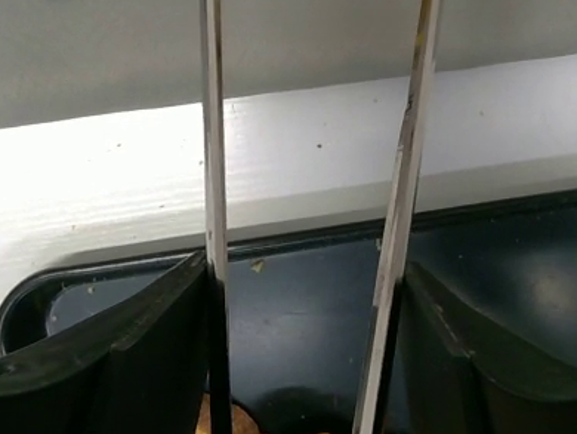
how far away is the surface at (12, 240) from the camera in this shot
Answer in inches. Answer: About 11.5 inches from the camera.
How far does the surface at (92, 277) lie from the point of view of this shot, in inches? Answer: About 11.5 inches.
I'm wondering how far the surface at (240, 416) is from the surface at (92, 277). Answer in inches. Answer: About 4.1 inches apart.
